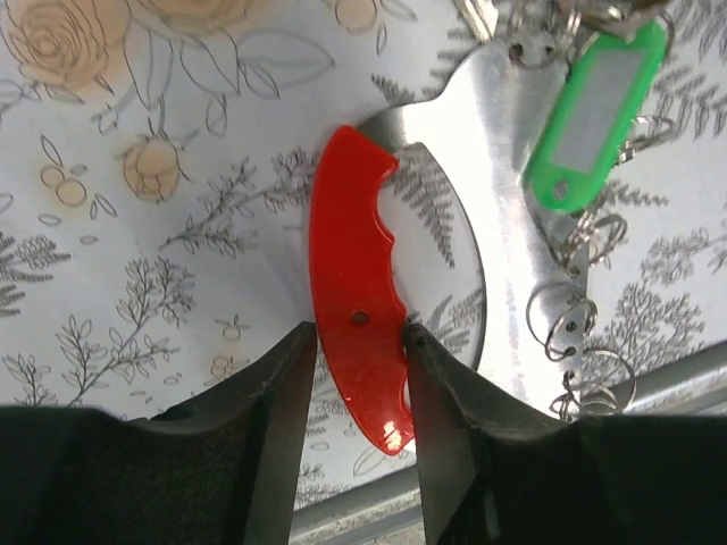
How far from point (222, 241) is point (131, 152), in cm? Just the number. 3.5
Give the depth of point (111, 407) relative to the camera. Answer in cm. Just the number. 16.1
Distance from point (575, 371) to point (111, 407), in cm? Just the number. 17.0
How far does the camera sit from point (222, 241), in cm? Just the number. 13.7
